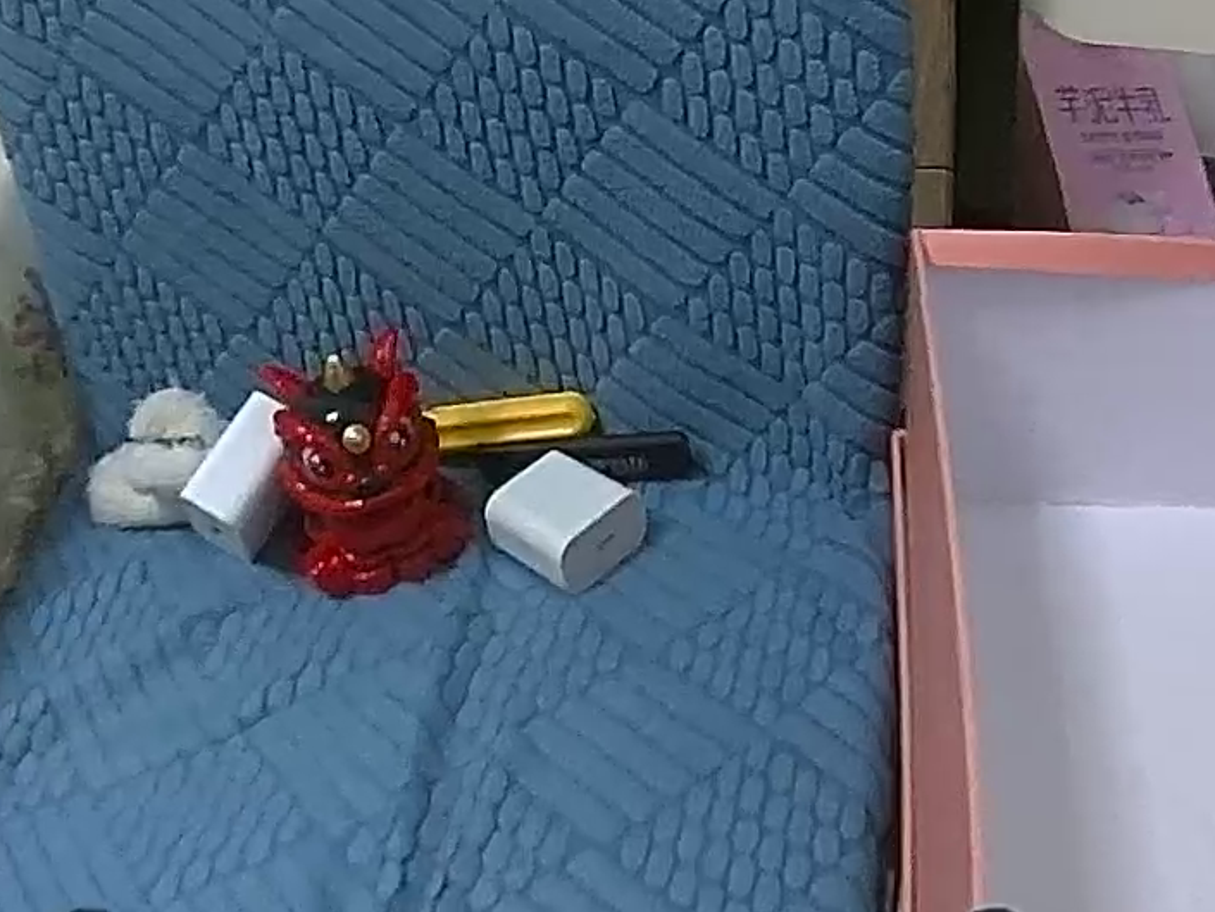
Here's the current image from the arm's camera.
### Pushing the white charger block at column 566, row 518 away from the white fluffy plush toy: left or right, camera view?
right

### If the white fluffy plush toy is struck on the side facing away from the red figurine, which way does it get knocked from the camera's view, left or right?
right

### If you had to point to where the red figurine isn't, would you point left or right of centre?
right

